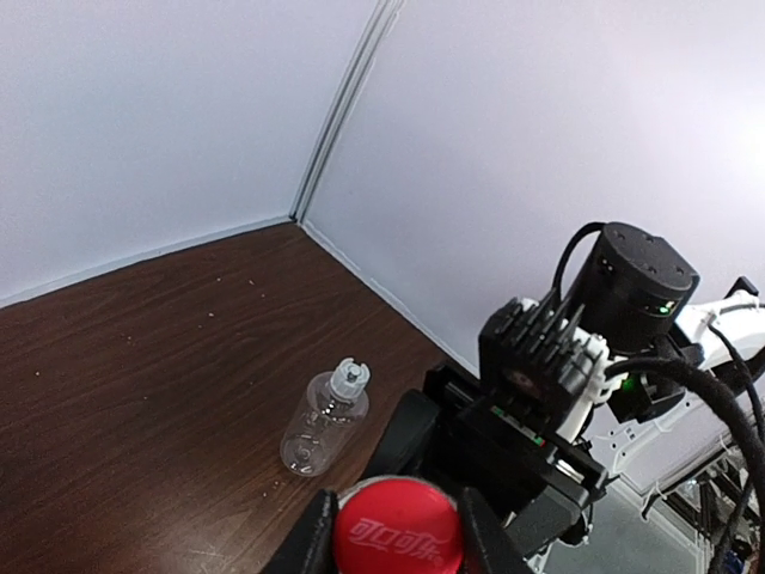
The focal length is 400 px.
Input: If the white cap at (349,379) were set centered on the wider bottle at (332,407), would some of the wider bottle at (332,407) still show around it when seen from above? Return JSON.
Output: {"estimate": "yes"}
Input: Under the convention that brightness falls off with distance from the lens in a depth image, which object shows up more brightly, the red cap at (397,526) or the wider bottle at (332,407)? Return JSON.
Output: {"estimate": "the red cap"}
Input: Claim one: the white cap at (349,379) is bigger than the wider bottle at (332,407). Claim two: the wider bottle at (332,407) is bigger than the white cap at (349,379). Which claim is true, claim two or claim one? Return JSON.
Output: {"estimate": "claim two"}
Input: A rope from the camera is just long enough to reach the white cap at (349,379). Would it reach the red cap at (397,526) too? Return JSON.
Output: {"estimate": "yes"}
